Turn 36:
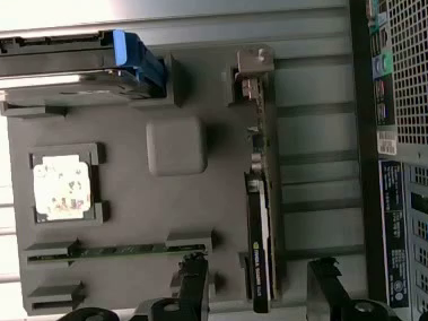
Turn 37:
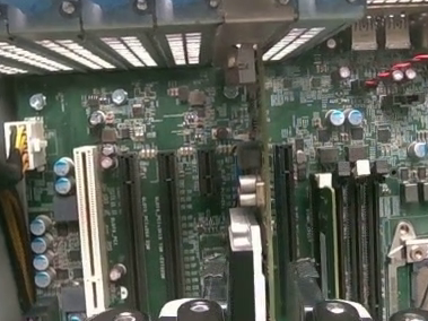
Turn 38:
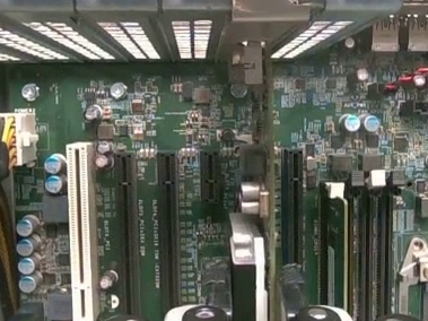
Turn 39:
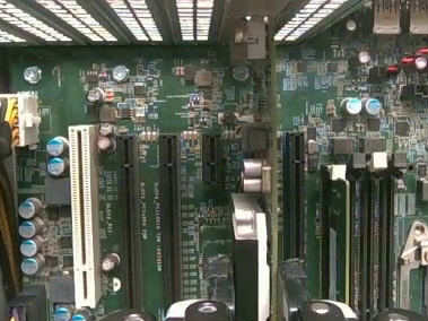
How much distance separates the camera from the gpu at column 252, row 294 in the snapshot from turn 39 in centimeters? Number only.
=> 15.5
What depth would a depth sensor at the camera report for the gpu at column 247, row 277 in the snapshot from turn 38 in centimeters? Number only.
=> 15.1
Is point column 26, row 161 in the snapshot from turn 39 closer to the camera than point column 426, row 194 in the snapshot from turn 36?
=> yes
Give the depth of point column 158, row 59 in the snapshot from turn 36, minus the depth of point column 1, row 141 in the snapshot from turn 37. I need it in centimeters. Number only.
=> 9.2
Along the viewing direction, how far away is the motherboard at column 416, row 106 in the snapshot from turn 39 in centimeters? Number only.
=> 22.5
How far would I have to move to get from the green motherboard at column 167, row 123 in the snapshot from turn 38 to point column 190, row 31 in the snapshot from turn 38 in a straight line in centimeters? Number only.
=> 8.6
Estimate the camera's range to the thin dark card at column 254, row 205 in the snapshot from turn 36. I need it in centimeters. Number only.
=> 28.7
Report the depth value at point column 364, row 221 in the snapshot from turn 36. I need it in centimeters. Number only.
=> 35.3
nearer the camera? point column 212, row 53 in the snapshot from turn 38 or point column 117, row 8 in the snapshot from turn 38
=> point column 117, row 8 in the snapshot from turn 38
